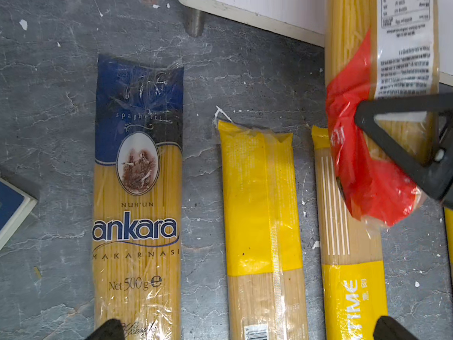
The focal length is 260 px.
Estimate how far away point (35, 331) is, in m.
0.226
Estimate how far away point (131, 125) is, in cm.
24.1
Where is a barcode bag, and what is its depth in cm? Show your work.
Position in the image: (267, 300)
Edges: (228, 276), (302, 270)
Apparent size = sqrt((302 - 228)**2 + (276 - 270)**2) = 74 px
Physical size ~ 8.0 cm
Depth = focal length * physical size / apparent size = 260 * 8.0 / 74 = 28.1 cm
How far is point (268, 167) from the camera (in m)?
0.278
